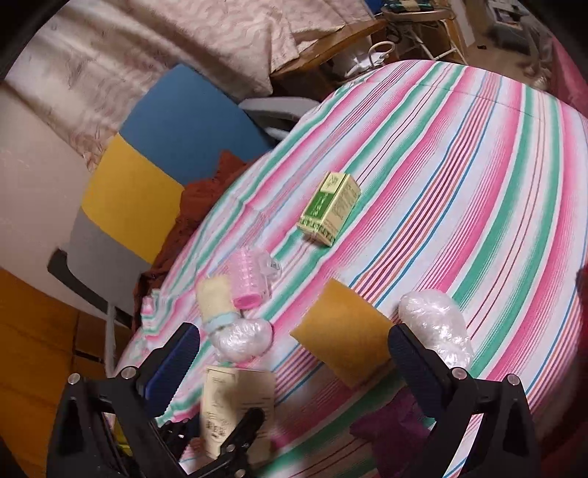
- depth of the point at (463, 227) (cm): 15.2
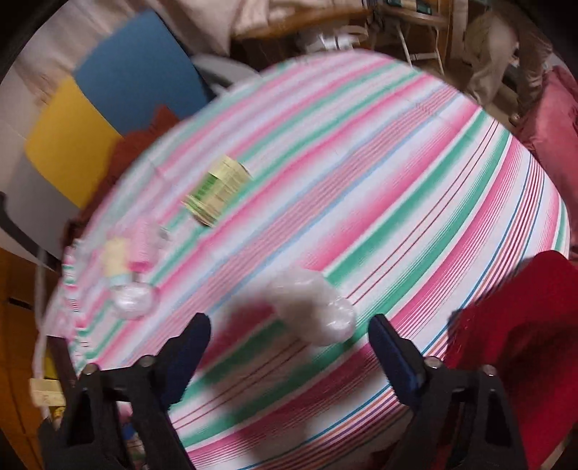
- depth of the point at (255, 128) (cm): 27.1
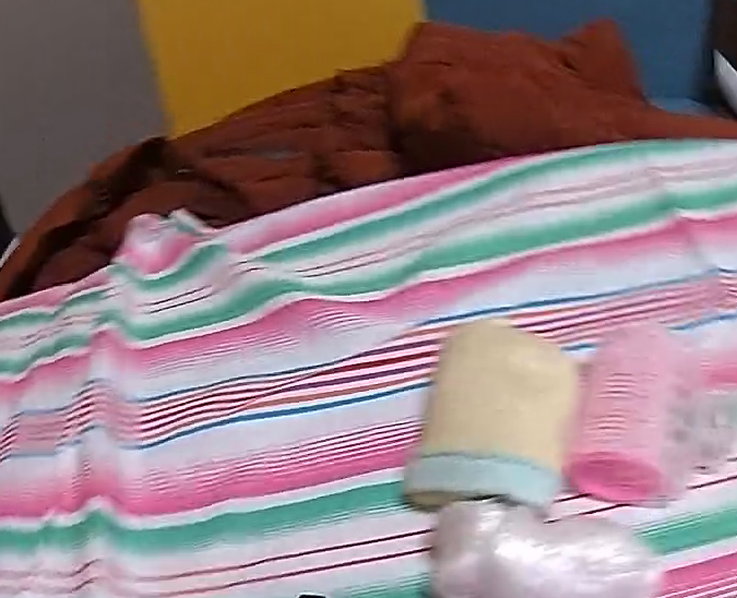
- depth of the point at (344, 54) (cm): 84.0
